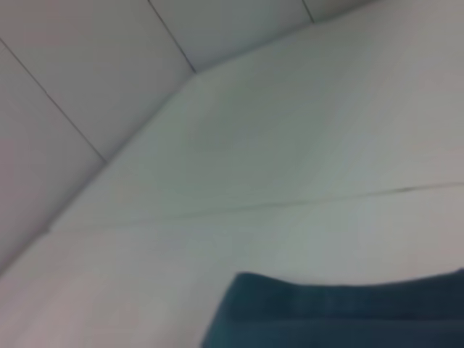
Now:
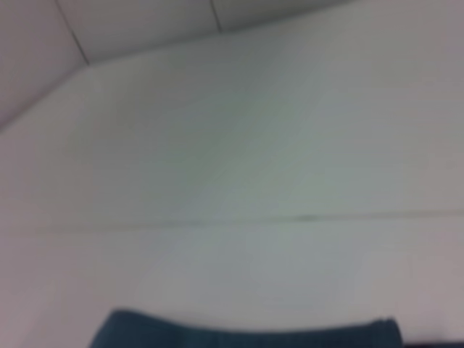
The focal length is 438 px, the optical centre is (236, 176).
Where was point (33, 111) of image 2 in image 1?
[154, 121]
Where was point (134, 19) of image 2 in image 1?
[231, 25]
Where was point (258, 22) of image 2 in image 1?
[349, 8]
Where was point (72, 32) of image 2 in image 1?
[179, 45]
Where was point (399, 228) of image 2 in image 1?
out of view
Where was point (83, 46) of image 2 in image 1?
[189, 57]
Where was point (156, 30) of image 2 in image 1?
[252, 32]
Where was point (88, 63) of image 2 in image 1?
[194, 71]
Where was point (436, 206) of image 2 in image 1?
out of view
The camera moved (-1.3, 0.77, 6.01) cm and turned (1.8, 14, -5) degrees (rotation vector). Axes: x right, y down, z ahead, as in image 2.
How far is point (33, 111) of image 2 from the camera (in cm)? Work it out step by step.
Match in image 1: (154, 121)
Lens distortion: small
With the camera's turn undone = (154, 121) rotated by (-1.8, -14, 5) degrees = (41, 119)
Parallax in x = 41 - 33 = 8 px, too small to triangulate
Estimated depth ≈ 94.5 cm
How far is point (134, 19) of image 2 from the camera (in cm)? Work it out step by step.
Match in image 1: (231, 25)
Lens distortion: small
With the camera's turn undone = (231, 25) rotated by (-1.8, -14, 5) degrees = (135, 31)
Parallax in y = 31 - 19 = 12 px
Pixels from centre = 31 - 176 = -145 px
Depth = (focal length · move down - pixels from centre · move ahead) / parallax = (438 · 0.77 - (-145) · 6.01) / 12 = (337.26 - (-871.45)) / 12 = 1208.71 / 12 = 100.7 cm
